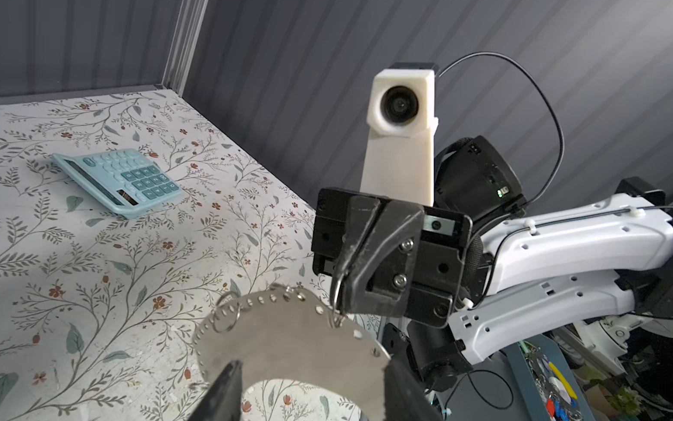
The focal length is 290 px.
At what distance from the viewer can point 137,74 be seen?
0.65m

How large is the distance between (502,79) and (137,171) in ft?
2.18

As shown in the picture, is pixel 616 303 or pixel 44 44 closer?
pixel 616 303

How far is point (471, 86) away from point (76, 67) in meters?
0.76

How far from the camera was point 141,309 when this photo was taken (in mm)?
344

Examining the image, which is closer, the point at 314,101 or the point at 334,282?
the point at 334,282

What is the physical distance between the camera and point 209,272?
43.4 centimetres

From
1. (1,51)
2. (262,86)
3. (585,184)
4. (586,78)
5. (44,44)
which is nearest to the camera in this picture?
(1,51)

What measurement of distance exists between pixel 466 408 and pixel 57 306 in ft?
2.17

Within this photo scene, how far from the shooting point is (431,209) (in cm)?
19.9

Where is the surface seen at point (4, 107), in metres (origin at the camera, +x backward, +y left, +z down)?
(-0.408, 0.514, -0.149)

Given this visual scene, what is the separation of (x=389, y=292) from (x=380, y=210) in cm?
4.7

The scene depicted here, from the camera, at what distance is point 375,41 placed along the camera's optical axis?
59.6 cm

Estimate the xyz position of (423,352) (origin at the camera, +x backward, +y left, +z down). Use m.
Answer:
(-0.428, -0.122, 0.190)

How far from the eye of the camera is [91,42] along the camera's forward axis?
51.4 cm

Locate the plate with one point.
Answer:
[291, 346]

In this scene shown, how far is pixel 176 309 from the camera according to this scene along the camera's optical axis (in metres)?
0.37

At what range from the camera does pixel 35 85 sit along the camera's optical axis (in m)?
0.47
